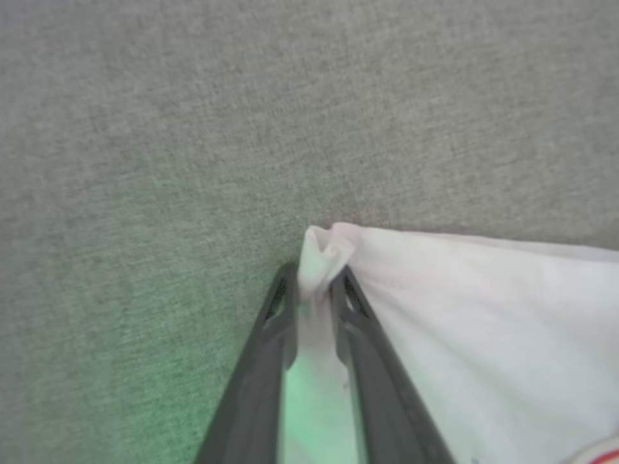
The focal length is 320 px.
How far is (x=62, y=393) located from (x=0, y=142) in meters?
0.080

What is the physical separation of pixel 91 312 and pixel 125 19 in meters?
0.090

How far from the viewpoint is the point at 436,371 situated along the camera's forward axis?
0.313 ft

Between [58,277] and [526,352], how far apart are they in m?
0.145

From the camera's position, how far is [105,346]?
9.8cm

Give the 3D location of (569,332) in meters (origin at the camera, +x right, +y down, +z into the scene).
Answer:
(0.082, 0.032, 0.097)

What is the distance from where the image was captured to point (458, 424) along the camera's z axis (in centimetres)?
9.6

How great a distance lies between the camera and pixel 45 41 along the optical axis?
3.66 inches

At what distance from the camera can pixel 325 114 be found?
0.094 meters

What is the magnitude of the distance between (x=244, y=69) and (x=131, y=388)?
10.3cm

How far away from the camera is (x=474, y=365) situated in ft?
0.316

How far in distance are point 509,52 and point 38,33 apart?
146 millimetres

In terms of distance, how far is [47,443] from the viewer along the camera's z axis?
101 mm

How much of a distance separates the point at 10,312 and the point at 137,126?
7.0 cm

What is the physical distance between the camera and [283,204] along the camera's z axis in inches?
3.75

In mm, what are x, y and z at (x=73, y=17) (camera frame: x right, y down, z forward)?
(-72, -66, 93)

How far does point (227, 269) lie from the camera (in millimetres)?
96

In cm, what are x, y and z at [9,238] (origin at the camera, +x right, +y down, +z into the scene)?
(-9.1, 0.2, 9.6)
